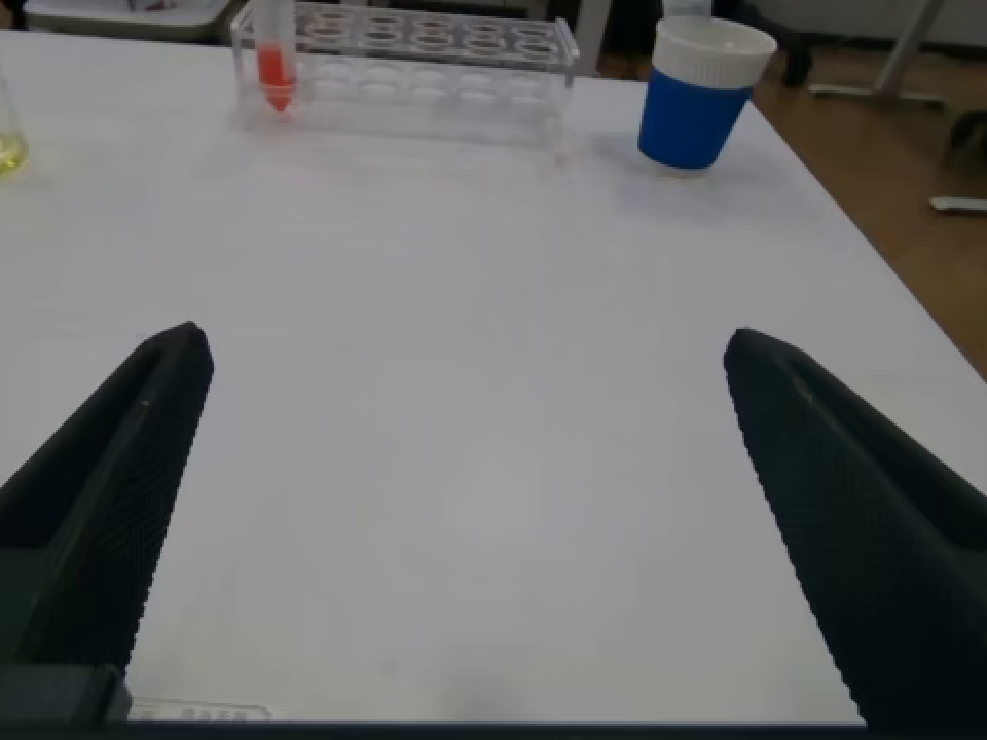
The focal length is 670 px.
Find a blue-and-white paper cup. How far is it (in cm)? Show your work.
Pixel: (714, 52)
Opposite edges: (649, 84), (744, 102)
Size in the image = sqrt((744 - 649)^2 + (102 - 84)^2) = 97 px
Actual size ≈ 6.3 cm
Depth = focal length * actual size / size in the image = 670 * 6.3 / 97 = 43.5 cm
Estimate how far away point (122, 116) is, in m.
0.50
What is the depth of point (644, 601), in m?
0.25
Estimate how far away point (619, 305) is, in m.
0.38
